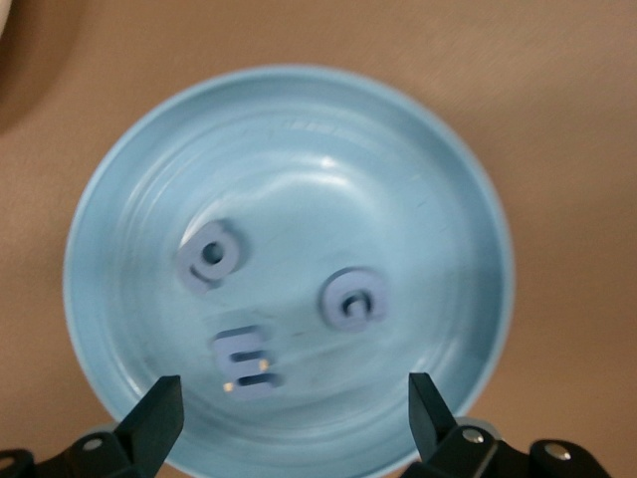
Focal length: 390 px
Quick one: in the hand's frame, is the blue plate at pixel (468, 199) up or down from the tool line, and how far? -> up: 7.7 centimetres
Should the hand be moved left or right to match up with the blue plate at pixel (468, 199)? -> right
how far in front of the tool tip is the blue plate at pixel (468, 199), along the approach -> ~1.9 centimetres
